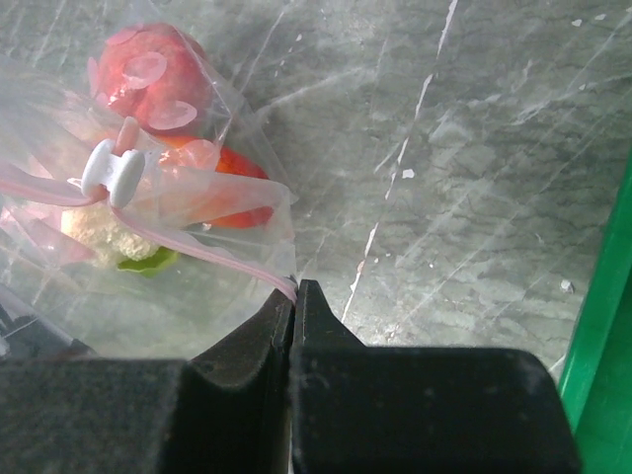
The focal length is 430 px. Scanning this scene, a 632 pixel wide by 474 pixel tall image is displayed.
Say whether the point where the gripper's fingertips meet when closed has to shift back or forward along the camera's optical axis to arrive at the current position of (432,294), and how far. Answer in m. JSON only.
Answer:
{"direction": "forward", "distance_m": 0.124}

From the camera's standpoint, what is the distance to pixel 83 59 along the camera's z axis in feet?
1.331

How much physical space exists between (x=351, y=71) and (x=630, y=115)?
0.540 ft

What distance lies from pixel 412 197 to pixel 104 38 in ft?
1.064

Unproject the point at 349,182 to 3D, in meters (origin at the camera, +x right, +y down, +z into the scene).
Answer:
(0.023, -0.038, 0.294)

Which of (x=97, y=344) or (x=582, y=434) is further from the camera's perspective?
(x=97, y=344)

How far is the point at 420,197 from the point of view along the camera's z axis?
0.898 feet

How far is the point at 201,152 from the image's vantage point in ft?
0.854

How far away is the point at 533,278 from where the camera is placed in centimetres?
24.7

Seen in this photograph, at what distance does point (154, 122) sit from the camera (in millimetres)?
252

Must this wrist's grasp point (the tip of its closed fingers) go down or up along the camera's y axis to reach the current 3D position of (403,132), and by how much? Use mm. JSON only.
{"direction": "up", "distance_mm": 85}

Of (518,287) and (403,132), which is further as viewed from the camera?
(403,132)

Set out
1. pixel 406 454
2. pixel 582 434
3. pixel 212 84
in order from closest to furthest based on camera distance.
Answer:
pixel 406 454
pixel 582 434
pixel 212 84

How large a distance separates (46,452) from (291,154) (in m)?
0.293

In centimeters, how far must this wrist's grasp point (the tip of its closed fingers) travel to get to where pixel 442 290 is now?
14.9

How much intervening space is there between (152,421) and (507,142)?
26.1 cm

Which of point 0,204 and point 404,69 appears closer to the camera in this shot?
point 404,69

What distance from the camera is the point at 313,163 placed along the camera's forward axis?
1.001ft

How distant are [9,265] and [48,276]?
7.1 centimetres

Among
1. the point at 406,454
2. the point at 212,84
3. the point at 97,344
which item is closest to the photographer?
the point at 406,454

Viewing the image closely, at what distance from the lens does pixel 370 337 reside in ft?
0.959

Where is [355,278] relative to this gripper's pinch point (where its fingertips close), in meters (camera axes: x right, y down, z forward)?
(0.033, 0.011, 0.146)

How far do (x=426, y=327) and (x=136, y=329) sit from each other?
0.262m

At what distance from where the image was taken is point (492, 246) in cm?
25.6

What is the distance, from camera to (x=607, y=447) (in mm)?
232

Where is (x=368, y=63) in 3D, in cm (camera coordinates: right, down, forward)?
(3.5, -11.6, 28.4)

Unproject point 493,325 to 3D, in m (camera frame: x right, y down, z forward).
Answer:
(0.107, 0.053, 0.258)
